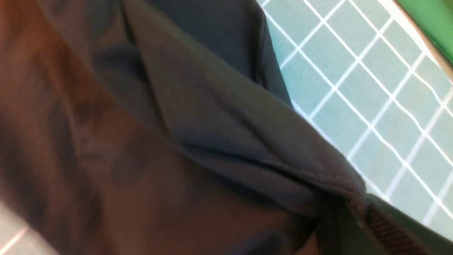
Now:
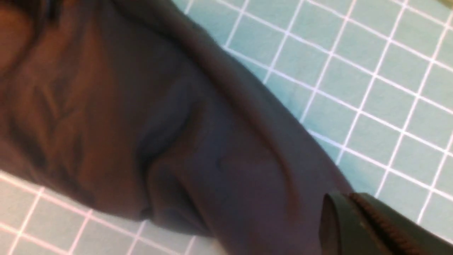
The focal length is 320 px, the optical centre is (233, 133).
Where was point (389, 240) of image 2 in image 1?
on the gripper
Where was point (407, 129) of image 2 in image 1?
out of view
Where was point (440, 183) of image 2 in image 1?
out of view
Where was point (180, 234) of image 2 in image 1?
out of view
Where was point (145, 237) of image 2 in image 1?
out of view
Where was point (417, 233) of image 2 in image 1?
on the gripper
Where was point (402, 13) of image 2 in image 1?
out of view
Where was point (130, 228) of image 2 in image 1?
out of view
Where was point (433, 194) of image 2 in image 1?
out of view
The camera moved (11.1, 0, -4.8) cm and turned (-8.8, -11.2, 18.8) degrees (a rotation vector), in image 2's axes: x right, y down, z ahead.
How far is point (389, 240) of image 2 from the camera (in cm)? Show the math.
Match in image 1: it moves with the camera, so can't triangulate
Depth by eye ≈ 8.2 cm
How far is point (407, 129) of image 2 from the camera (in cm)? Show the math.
Match in image 1: out of view, so can't triangulate
Depth by eye ≈ 32.7 cm
